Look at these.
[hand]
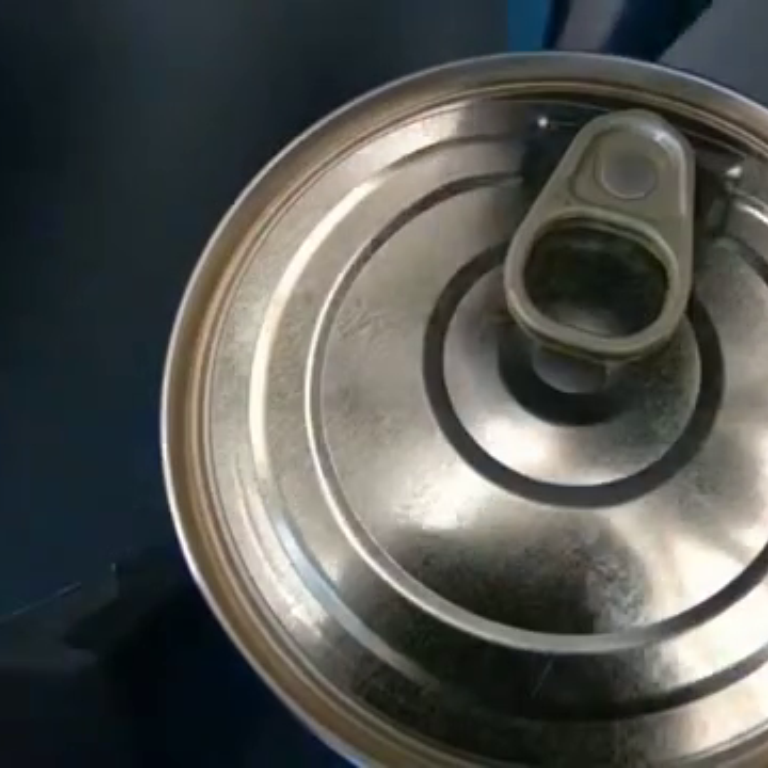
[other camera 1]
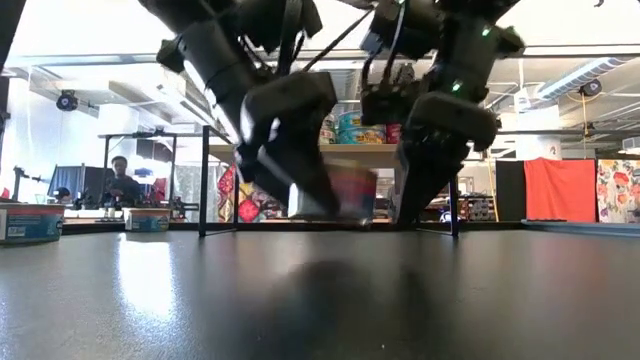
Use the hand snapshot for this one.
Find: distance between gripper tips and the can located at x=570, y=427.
0.033 meters
